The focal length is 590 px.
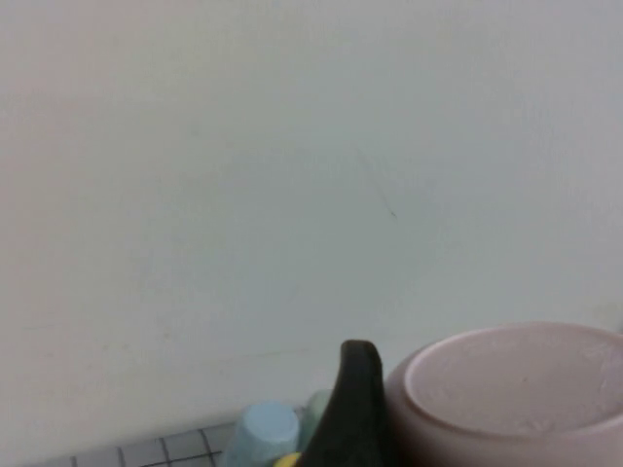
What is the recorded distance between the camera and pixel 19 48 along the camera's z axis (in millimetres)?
496

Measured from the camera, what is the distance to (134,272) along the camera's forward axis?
639 millimetres

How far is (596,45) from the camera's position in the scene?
769 mm

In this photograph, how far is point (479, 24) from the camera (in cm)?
67.8

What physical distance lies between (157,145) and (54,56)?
11.9 centimetres

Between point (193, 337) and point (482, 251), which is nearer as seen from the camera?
point (193, 337)

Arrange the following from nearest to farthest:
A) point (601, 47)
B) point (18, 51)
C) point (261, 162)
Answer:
point (18, 51) → point (261, 162) → point (601, 47)

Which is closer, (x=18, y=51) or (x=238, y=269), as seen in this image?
(x=18, y=51)

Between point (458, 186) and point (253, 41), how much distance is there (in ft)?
1.121

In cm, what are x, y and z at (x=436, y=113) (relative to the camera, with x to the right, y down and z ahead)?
(14.7, -15.1, 71.1)

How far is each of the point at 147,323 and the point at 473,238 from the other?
459mm

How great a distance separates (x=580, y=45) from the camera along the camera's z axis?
758mm

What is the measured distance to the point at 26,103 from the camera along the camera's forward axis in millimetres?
516

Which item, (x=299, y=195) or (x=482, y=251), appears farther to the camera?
(x=482, y=251)

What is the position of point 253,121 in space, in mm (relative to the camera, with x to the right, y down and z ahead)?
(-63, -124, 619)

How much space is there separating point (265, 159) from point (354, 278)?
0.745 ft

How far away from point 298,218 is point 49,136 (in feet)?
0.926

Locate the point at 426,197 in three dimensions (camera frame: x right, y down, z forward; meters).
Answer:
(0.146, -0.055, 0.767)

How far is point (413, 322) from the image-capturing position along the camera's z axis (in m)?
0.882

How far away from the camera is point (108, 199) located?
1.926 feet

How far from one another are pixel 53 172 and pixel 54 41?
118 mm

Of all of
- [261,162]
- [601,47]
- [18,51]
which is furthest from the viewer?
[601,47]

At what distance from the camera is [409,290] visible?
2.771 ft
